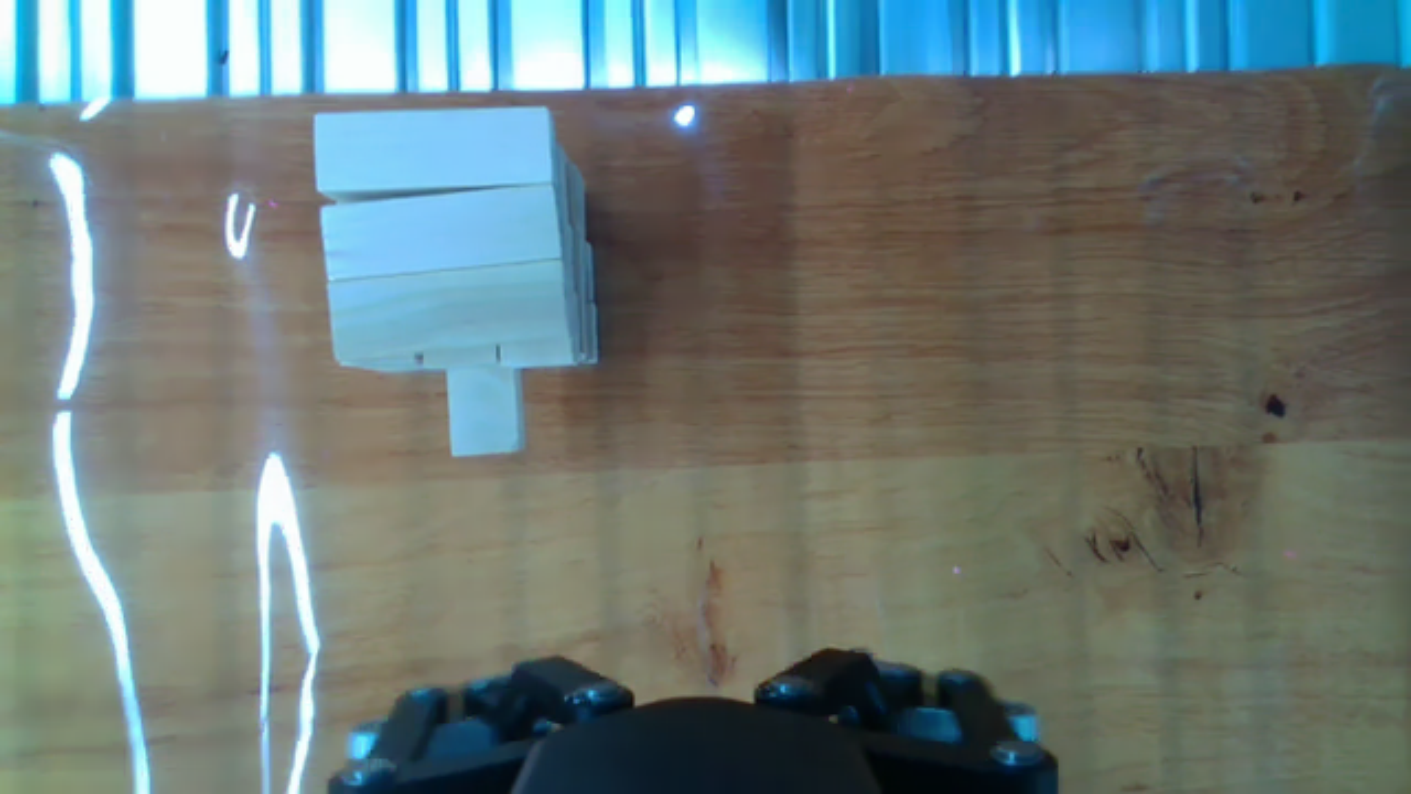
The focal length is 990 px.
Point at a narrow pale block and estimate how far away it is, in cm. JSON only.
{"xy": [481, 387], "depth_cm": 36.2}
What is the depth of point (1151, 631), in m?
0.426
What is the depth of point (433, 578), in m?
0.417
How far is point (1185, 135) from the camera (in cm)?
43.3
